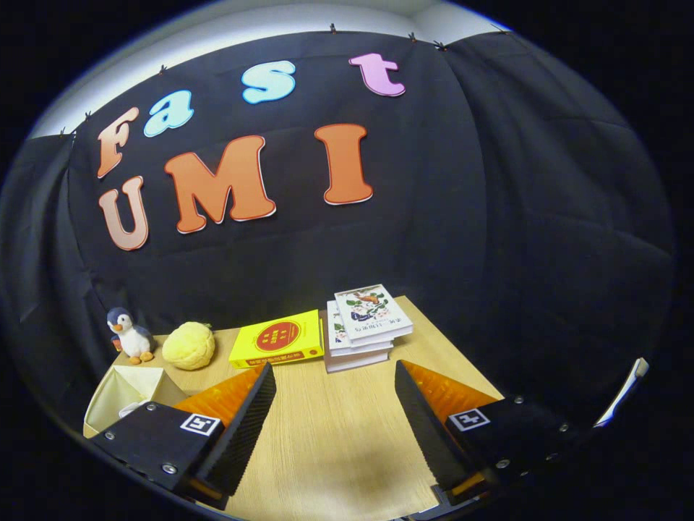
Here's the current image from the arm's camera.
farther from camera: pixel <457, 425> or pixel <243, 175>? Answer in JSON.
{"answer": "pixel <243, 175>"}
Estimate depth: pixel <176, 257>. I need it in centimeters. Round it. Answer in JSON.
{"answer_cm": 69}
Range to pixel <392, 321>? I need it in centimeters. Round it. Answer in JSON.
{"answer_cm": 52}
